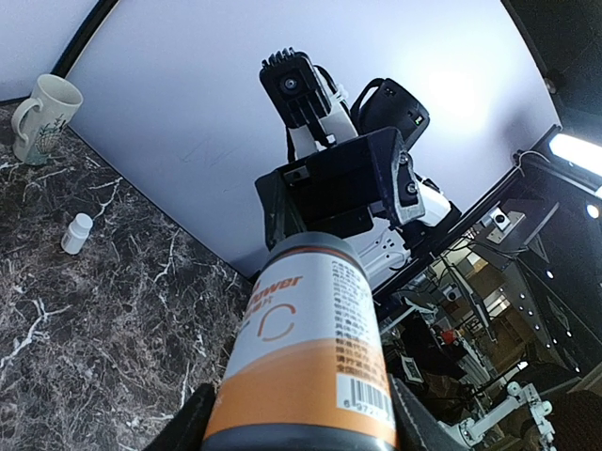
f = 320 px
- Distance of point x=102, y=326 from the lens (centimetres)?
- 37.0 centimetres
- I'd like the distance from the camera to point x=480, y=158. In centimetres, please.
- 71.8 centimetres
- Less than 90 centimetres from the camera: is that where point x=118, y=170 is?
- yes
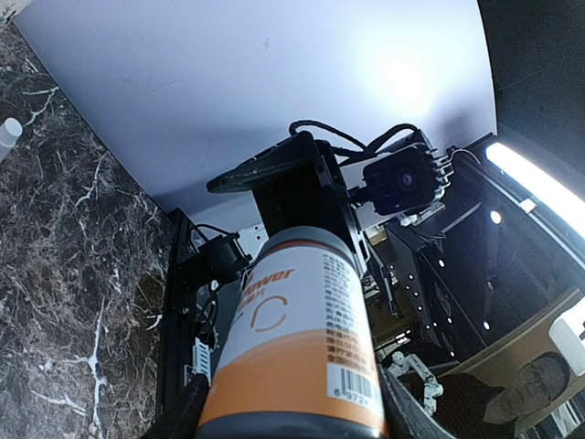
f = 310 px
- Distance of point x=500, y=33 from the lens (centimetres)?
- 204.6 centimetres
- I'd like the distance from the camera to point x=526, y=59. In centimetres, please.
- 206.1 centimetres
- Less than 41 centimetres from the camera: is that where point x=304, y=98 is?
- no
